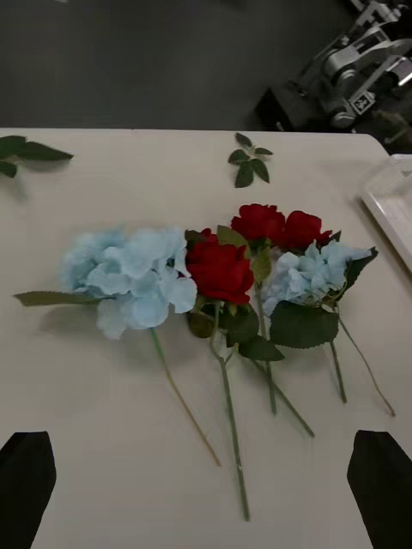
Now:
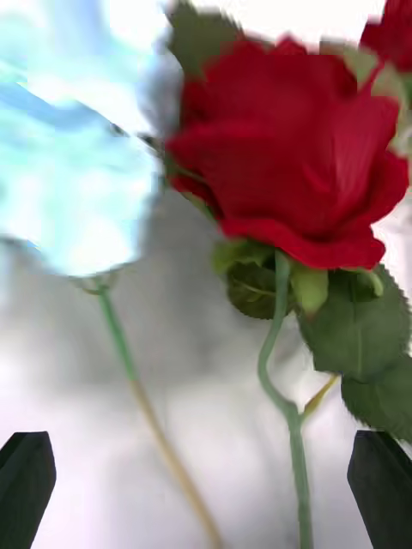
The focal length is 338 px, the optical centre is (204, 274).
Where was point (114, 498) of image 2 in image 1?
[154, 411]
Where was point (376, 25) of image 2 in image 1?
[237, 218]
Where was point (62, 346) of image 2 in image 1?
[124, 351]
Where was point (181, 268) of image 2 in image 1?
[168, 317]
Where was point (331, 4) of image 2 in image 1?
[217, 197]
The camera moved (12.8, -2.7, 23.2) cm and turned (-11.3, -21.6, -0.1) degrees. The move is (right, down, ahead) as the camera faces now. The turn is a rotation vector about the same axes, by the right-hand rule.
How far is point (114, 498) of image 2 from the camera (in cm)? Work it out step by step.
Same point in image 1: (154, 411)
Lens distortion: small
With the camera's turn undone = (154, 411) rotated by (11.3, 21.6, 0.1) degrees = (283, 339)
Parallax in x = 283 - 114 = 169 px
Pixels from centre = 283 - 204 = 79 px
Depth = (focal length · move right - pixels from centre · move ahead) / parallax = (338 · 12.8 - 79 · 23.2) / 169 = (4326.4 - 1832.8) / 169 = 2493.6 / 169 = 14.8 cm
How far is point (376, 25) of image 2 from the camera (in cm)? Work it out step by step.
Same point in image 1: (237, 218)
Lens distortion: too large to triangulate
Depth ≈ 20.8 cm
